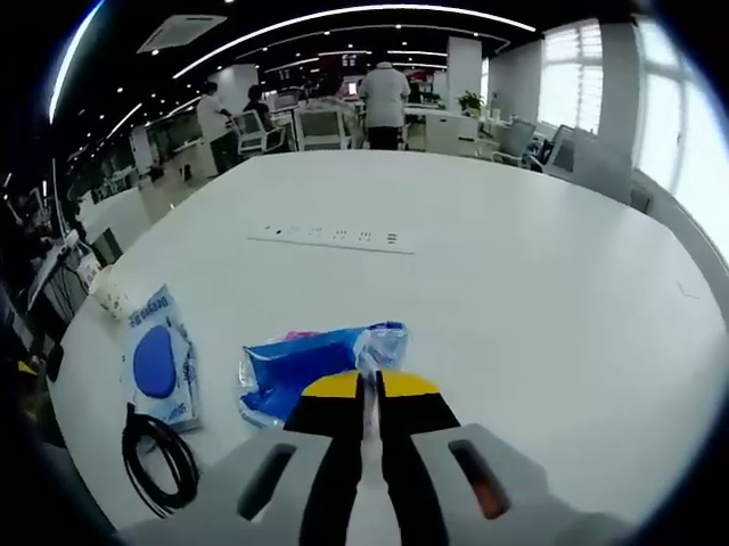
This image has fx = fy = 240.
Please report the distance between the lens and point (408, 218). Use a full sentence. The range from the camera to point (408, 218) is 43.2cm.
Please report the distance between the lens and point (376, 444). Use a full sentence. The range from the camera to point (376, 444) is 16.1cm.
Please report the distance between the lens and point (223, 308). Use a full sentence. The range from the camera to point (223, 308) is 28.0cm.
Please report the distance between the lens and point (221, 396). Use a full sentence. The range from the camera to point (221, 396) is 18.9cm.
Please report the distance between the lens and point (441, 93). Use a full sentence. The range from the camera to point (441, 93) is 408.1cm.
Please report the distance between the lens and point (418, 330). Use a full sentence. The range from the camera to point (418, 330) is 25.2cm.
